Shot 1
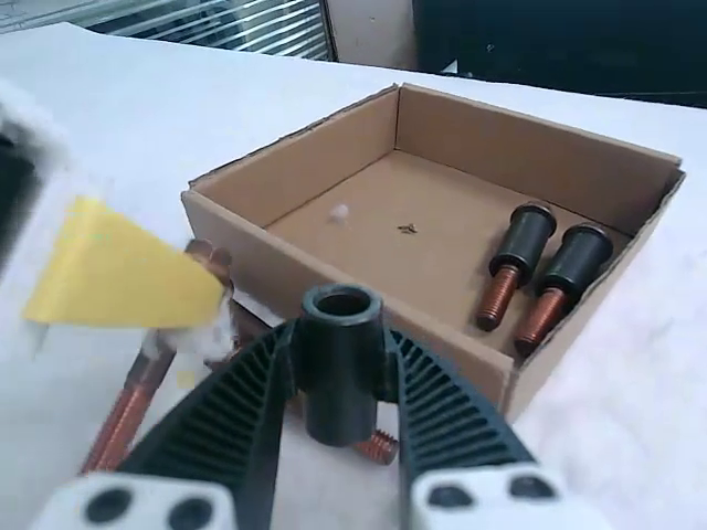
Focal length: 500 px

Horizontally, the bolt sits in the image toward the right.
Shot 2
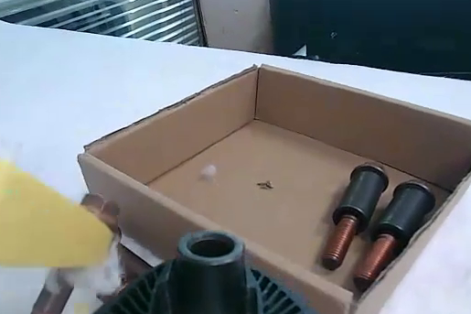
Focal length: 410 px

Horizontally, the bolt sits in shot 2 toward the right.
